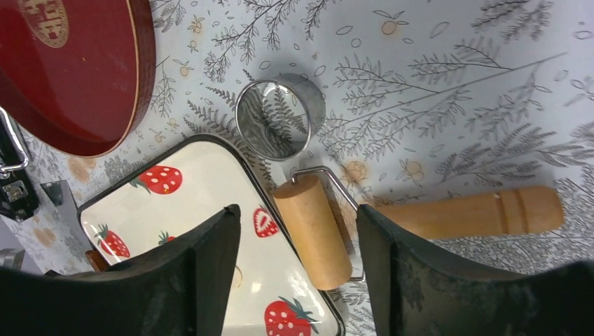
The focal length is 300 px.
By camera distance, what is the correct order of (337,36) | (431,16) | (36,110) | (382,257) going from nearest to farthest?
(382,257) → (431,16) → (337,36) → (36,110)

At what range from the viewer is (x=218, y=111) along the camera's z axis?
27.2cm

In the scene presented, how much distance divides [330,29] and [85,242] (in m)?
0.54

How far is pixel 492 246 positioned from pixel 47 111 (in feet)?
1.63

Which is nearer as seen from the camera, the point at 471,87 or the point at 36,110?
the point at 471,87

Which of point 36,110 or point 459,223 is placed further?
point 36,110

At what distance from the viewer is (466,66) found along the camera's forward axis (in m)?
0.18

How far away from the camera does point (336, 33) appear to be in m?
0.20

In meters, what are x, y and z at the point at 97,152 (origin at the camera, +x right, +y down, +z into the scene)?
(-0.227, -0.021, 0.337)

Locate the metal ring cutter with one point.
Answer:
(279, 117)

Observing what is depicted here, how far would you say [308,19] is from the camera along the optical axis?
206 mm

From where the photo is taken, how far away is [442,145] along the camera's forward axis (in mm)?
208

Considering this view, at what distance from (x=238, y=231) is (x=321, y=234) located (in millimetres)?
105

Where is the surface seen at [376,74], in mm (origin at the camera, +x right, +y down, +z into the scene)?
(52, -66, 204)

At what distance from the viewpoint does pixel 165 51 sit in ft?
0.87

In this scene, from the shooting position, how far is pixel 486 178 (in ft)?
0.67

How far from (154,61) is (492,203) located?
29.4 centimetres

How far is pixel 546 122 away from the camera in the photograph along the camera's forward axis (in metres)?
0.18

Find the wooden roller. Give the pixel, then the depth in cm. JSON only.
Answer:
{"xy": [313, 231], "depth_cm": 23.6}
